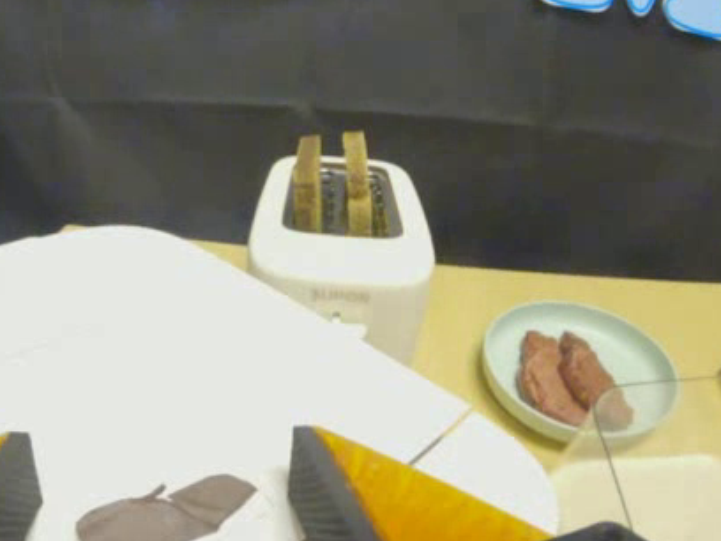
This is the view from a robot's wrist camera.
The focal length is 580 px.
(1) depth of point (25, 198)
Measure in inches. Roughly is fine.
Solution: 30 in
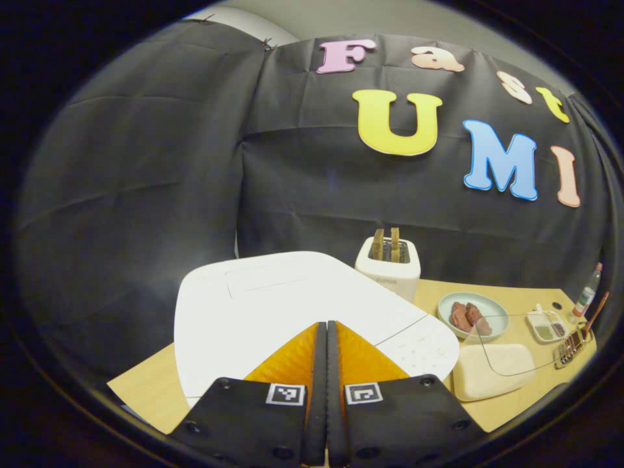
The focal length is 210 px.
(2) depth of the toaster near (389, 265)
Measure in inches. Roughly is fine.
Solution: 14 in
